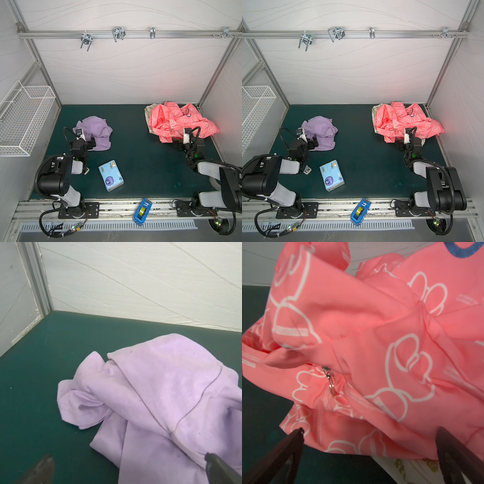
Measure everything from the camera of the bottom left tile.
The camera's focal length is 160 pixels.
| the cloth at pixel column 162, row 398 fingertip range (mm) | 82 |
